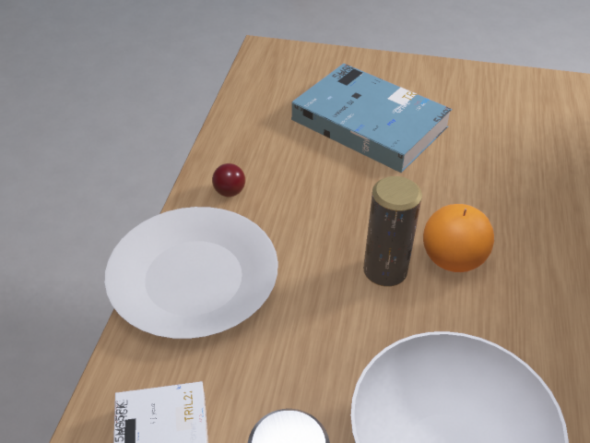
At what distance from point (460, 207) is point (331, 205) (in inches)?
7.09

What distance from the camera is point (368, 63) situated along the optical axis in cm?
114.6

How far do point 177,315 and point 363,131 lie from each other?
0.38 m

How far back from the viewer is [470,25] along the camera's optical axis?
2420 mm

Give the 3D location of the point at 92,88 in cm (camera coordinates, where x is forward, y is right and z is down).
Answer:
(214.1, -63.2, -41.6)

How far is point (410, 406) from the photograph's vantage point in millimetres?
693

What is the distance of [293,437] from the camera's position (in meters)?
0.55

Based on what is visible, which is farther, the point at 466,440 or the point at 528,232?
the point at 528,232

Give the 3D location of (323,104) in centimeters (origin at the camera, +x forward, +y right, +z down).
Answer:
(100.9, 4.1, -17.1)

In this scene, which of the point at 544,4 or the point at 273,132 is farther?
the point at 544,4

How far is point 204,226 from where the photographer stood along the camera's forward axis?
0.86 m

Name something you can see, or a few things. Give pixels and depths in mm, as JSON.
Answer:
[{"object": "can", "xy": [391, 230], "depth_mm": 738}, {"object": "ball", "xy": [229, 180], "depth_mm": 886}]

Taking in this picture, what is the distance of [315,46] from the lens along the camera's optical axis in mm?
1181

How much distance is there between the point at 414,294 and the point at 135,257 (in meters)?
0.34

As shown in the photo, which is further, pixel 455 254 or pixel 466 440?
pixel 455 254

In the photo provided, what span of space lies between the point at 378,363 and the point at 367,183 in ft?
1.08

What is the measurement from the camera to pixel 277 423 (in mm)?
555

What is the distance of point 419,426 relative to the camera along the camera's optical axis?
0.68 metres
